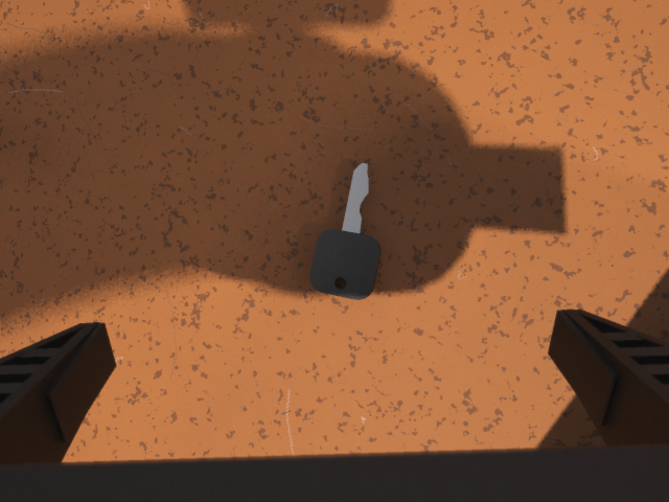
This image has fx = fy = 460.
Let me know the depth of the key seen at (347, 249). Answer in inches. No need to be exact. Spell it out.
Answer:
Six inches
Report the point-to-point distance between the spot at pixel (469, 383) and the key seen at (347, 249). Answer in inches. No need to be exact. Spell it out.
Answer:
Two inches
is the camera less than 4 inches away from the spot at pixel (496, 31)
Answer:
No
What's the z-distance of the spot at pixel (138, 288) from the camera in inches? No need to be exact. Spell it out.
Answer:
Seven inches
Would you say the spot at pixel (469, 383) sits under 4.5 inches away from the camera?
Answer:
No
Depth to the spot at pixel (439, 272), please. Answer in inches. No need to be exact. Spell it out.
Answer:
Six inches
